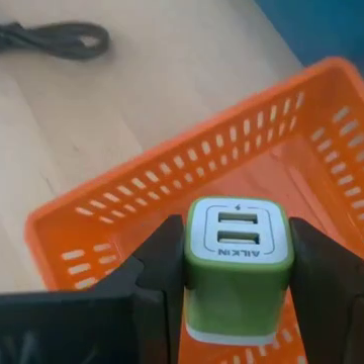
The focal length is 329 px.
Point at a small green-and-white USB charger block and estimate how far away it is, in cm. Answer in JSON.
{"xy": [238, 265], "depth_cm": 8.9}
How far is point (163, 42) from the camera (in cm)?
20.3
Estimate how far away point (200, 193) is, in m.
0.187
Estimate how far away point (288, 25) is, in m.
0.180
